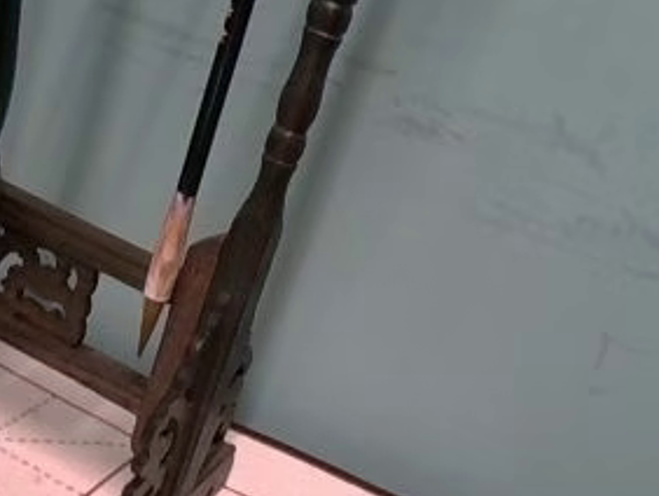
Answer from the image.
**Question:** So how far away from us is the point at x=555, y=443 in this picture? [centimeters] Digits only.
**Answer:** 39.9

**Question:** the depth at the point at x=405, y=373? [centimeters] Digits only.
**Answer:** 41.4

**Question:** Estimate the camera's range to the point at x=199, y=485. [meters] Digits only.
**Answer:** 0.347

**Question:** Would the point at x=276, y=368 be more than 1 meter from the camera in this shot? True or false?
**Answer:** False.

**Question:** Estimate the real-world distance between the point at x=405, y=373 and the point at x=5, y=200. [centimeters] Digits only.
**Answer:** 18.5

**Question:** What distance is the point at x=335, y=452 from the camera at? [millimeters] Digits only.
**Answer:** 431

